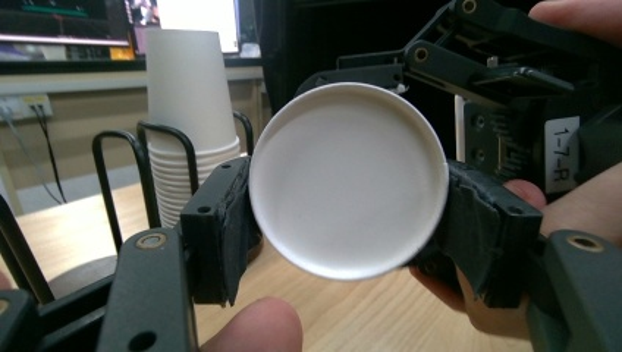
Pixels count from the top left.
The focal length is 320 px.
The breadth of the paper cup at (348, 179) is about 5.5 centimetres.
